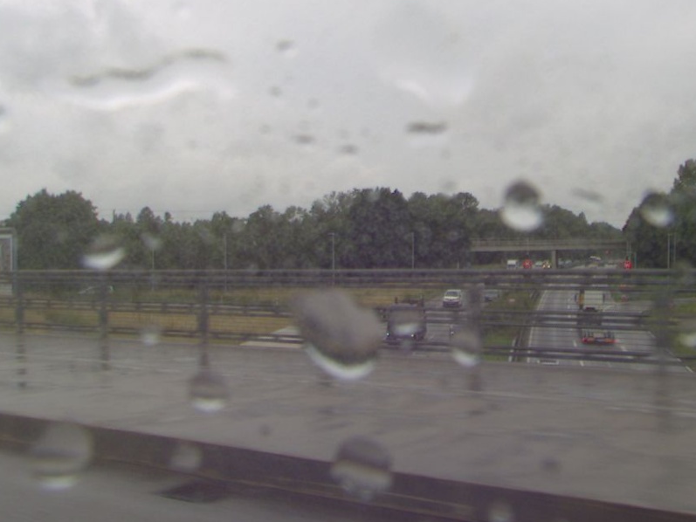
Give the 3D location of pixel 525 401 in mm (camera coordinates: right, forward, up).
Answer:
(1582, 7560, -1198)

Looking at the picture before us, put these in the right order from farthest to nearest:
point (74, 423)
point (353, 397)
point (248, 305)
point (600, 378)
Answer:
point (248, 305)
point (600, 378)
point (353, 397)
point (74, 423)

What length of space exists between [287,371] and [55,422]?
2.86m

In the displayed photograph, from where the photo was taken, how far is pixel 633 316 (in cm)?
898

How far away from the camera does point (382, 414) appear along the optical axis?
7.18m

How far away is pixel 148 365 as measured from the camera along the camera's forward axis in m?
10.4

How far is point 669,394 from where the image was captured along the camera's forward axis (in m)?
8.35

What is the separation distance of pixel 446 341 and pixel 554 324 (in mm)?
1370

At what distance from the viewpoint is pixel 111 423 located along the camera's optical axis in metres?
6.98

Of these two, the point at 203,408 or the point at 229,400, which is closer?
the point at 203,408

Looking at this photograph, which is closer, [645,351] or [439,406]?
[439,406]

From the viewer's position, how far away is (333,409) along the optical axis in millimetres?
7405

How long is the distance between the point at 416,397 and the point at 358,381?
1145 millimetres

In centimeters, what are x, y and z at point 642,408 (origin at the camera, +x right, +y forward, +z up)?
(249, 713, -119)

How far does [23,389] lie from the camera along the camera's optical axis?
8871mm

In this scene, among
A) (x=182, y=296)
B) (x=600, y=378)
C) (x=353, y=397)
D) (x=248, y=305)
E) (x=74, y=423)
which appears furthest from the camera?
(x=182, y=296)

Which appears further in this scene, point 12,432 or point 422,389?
point 422,389

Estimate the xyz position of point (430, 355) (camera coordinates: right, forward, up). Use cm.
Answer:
(104, 1058, -113)

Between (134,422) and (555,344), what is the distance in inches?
187

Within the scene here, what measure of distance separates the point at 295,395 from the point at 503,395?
76.5 inches

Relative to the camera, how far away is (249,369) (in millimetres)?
9944

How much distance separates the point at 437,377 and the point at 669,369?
2396 mm

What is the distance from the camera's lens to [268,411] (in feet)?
24.2
